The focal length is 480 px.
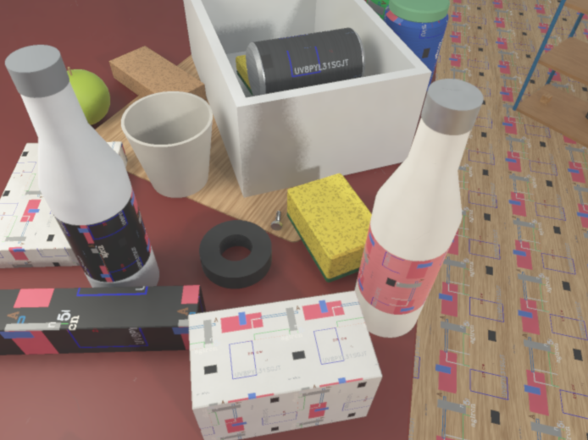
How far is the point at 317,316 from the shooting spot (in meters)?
0.342

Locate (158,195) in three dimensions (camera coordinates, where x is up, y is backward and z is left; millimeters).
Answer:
(28, -522, 148)

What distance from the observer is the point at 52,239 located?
44.0 cm

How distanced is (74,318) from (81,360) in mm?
46

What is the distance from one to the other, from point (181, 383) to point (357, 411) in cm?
14.2

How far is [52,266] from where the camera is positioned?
454mm

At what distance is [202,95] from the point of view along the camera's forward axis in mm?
621

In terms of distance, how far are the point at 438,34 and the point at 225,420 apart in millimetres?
499

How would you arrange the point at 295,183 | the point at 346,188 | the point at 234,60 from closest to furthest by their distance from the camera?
the point at 346,188 < the point at 295,183 < the point at 234,60

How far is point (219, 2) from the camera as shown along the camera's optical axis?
0.645m

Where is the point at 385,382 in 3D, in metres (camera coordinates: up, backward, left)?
(-0.133, -0.392, -0.075)

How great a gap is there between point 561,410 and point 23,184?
139.9 cm

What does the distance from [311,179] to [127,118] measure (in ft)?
0.669

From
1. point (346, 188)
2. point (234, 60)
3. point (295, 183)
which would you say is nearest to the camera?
point (346, 188)

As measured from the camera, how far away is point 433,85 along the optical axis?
10.52 inches

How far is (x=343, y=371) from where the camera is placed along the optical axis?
31.6 centimetres

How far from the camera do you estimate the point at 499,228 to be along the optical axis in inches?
67.29

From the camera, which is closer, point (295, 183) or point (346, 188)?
point (346, 188)

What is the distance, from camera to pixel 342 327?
1.106 feet

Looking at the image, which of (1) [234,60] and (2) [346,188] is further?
(1) [234,60]

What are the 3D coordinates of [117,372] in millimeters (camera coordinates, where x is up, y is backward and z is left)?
(-125, -392, 145)

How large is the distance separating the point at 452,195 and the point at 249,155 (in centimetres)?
23.2
